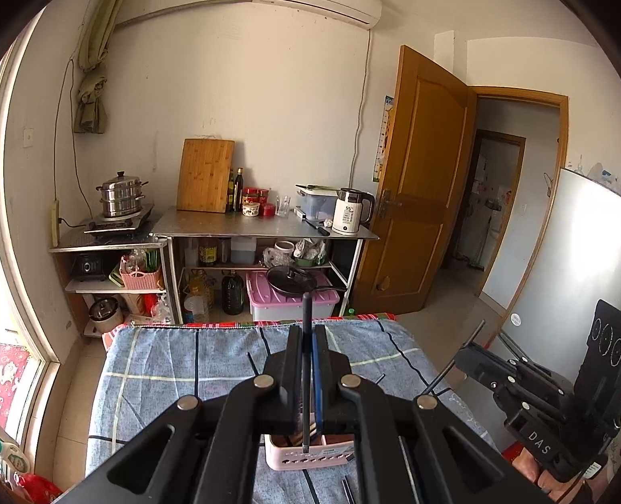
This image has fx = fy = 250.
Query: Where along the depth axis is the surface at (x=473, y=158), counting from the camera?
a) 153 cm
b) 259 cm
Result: b
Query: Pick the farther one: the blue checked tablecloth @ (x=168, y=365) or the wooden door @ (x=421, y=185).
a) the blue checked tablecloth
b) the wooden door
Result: b
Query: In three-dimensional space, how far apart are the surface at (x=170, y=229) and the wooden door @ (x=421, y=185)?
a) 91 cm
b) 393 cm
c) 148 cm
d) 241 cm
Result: c
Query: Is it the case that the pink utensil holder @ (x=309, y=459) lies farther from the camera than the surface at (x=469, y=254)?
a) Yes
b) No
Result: b
